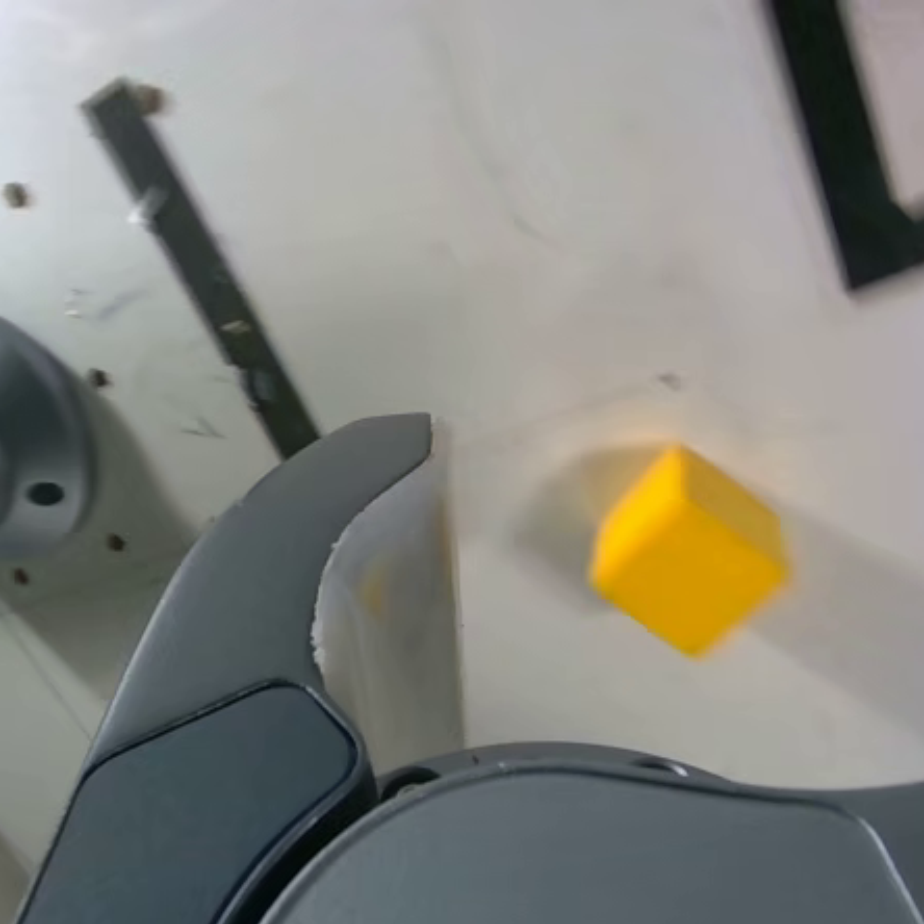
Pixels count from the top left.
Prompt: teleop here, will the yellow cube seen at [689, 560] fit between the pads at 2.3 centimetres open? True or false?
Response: false

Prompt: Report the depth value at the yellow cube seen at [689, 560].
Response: 233 millimetres

